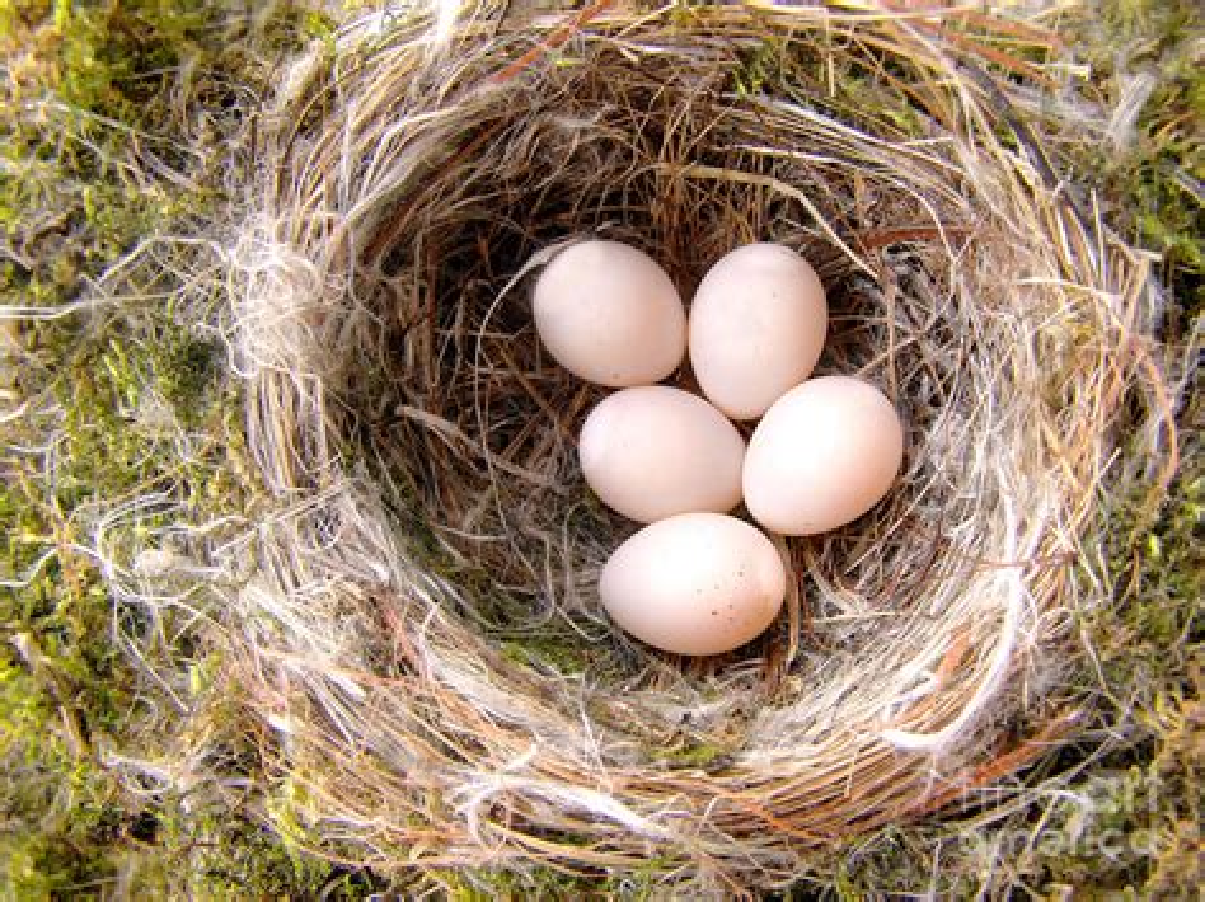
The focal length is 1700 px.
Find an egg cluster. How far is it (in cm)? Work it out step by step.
Position in the image: (702, 440)
Endpoints: (641, 252), (758, 633)
Size in the image = √((758 − 641)² + (633 − 252)²) = 399 px
Actual size ≈ 4.2 cm
Distance = focal length × actual size ÷ size in the image = 1700 × 4.2 ÷ 399 = 17.9 cm
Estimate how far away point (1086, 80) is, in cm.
15.8
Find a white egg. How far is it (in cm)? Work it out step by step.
Position in the image: (695, 583)
Endpoints: (598, 590), (784, 580)
Size in the image = √((784 − 598)² + (590 − 580)²) = 186 px
Actual size ≈ 1.9 cm
Distance = focal length × actual size ÷ size in the image = 1700 × 1.9 ÷ 186 = 17.4 cm
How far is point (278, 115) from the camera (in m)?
0.164
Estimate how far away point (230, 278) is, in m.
0.161
